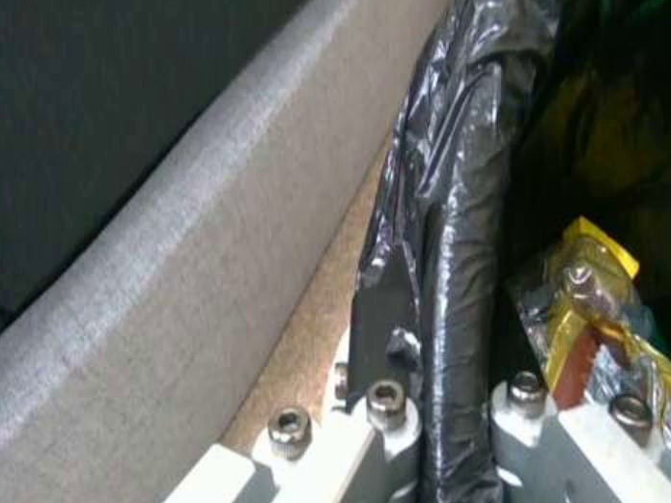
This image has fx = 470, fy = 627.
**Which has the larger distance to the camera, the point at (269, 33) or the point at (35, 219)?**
The point at (269, 33).

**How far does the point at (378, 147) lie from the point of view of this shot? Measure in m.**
0.522 m.

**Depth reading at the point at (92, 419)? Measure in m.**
0.305 m.

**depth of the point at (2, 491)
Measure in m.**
0.278 m.

